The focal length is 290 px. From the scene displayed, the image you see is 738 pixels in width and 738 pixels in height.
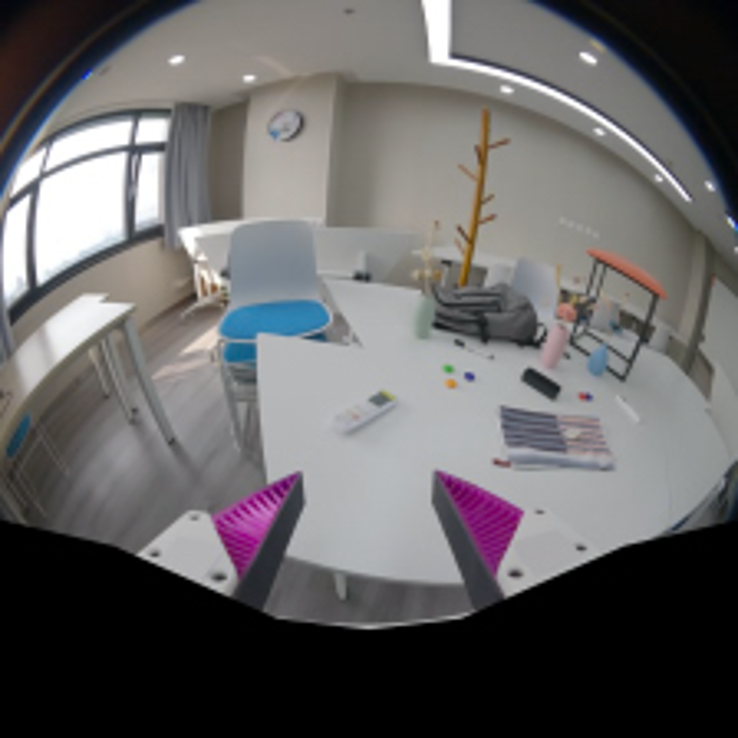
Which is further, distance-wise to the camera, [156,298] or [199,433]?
[156,298]

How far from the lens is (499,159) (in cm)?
208.0

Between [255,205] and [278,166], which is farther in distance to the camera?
[255,205]

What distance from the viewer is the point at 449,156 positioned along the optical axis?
218.8 cm

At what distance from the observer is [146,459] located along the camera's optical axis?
4.018ft

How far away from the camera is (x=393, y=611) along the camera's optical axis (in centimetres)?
82.0

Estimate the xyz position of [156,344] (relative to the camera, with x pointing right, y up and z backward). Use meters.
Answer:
(-2.067, 0.230, -2.225)

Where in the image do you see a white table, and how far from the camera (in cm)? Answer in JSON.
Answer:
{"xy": [364, 479], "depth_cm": 48.5}

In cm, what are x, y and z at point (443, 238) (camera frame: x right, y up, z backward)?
(75.9, 133.0, -270.0)

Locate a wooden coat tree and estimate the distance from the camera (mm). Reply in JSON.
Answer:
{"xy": [482, 182], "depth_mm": 1165}

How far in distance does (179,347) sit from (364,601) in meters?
2.448

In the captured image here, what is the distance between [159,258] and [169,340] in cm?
95.2

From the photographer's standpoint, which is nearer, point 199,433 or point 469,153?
point 199,433

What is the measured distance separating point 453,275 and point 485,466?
2576mm

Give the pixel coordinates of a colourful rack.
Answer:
[627,271]

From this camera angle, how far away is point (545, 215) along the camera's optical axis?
7.448ft

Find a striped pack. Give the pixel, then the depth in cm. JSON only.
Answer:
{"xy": [551, 433], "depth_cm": 58.8}

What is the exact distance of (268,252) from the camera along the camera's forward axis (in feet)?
3.848

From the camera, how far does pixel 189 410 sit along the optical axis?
5.320 ft

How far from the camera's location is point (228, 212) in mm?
2815

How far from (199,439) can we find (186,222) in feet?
7.801
